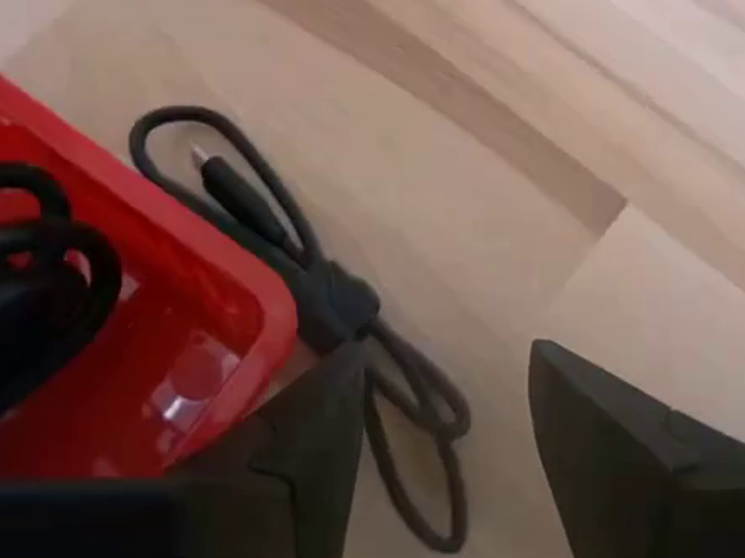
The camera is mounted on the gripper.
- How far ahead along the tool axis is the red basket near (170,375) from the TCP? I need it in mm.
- Close to 16 millimetres.
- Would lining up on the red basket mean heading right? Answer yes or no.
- no
